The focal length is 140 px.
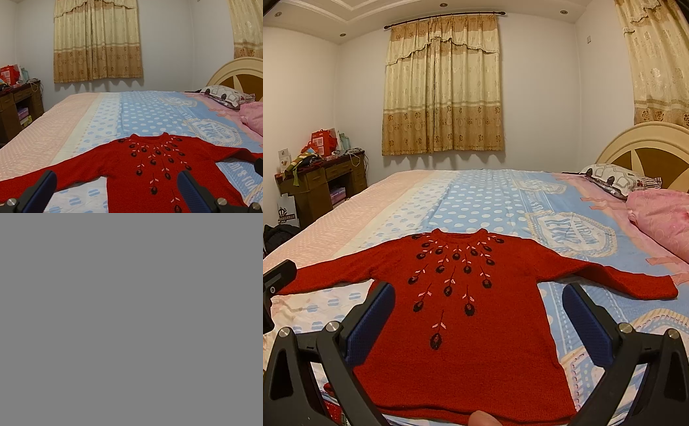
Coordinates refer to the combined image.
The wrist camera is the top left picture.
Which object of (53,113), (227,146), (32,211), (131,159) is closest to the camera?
(32,211)

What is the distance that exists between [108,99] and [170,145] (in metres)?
0.80

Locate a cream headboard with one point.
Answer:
[261, 78]

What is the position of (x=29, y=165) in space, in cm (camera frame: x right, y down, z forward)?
(-35.6, 19.2, 37.1)

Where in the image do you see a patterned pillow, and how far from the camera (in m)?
[223, 95], 1.185 m

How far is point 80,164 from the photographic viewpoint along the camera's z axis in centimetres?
40.7

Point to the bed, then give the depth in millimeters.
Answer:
[97,116], 838 millimeters

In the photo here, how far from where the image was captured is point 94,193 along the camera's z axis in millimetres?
302

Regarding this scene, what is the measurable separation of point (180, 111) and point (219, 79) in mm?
1161

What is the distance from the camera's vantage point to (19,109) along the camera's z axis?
1.68 meters

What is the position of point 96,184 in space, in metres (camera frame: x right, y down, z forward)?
(-0.095, 0.210, 0.339)

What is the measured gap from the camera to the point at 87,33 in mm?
2043

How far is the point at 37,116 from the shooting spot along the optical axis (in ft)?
6.69

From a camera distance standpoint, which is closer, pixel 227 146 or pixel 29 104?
pixel 227 146

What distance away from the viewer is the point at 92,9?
1.92 m

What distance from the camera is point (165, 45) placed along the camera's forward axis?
2.25 metres

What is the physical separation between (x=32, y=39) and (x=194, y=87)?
3062mm

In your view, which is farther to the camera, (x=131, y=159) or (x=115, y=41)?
(x=115, y=41)

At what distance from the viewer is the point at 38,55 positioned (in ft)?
6.84

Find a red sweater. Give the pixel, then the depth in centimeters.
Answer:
(158, 181), 34.6 centimeters

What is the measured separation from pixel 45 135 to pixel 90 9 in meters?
2.25
